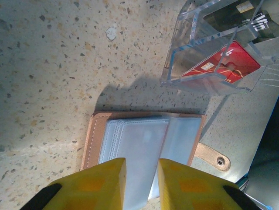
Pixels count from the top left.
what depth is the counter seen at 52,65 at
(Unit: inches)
Somewhere near 3.7 inches.
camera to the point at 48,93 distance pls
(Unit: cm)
About 9.6 centimetres from the camera.
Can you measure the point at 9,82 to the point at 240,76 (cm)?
I'd say 20.5 centimetres.
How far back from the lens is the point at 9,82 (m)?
Close to 0.083 metres.
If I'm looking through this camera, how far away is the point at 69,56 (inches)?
Approximately 3.8 inches.
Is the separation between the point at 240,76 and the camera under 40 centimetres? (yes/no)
Yes.
